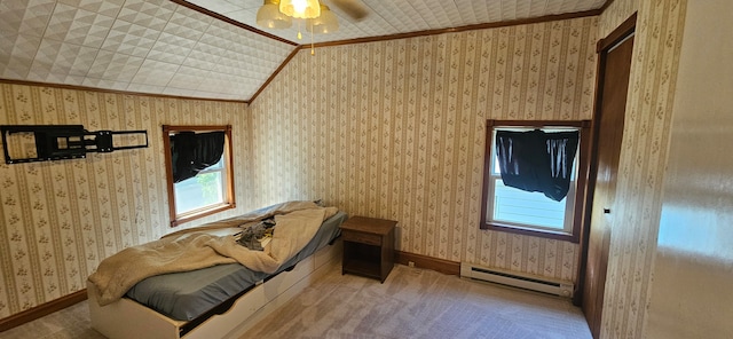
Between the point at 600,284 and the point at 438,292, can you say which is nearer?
the point at 600,284

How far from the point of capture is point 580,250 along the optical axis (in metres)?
2.76

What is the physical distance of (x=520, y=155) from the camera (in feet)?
9.66

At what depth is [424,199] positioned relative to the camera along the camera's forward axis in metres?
3.38

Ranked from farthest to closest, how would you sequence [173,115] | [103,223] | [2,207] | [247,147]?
1. [247,147]
2. [173,115]
3. [103,223]
4. [2,207]

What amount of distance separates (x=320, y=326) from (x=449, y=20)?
280 cm

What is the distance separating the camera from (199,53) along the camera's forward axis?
2.98 metres

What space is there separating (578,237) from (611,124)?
3.54ft

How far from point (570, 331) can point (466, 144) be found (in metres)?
1.73

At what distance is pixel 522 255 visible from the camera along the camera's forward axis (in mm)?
3045

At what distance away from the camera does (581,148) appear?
8.92 ft

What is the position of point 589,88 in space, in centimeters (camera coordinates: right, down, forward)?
(185, -67, 265)

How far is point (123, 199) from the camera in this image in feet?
10.1

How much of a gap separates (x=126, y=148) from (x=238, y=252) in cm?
170

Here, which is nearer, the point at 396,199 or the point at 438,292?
the point at 438,292

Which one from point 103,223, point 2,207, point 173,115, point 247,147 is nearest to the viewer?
point 2,207

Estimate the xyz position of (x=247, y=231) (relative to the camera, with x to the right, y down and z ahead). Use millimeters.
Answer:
(-1084, 571, 2914)

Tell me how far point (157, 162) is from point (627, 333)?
404 cm

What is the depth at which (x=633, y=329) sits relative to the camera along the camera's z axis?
4.96ft

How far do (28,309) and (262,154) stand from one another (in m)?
2.57

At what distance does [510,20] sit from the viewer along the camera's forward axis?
283cm

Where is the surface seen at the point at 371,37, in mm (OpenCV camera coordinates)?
(54, -1393, 3355)

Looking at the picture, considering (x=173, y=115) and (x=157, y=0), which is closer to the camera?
(x=157, y=0)
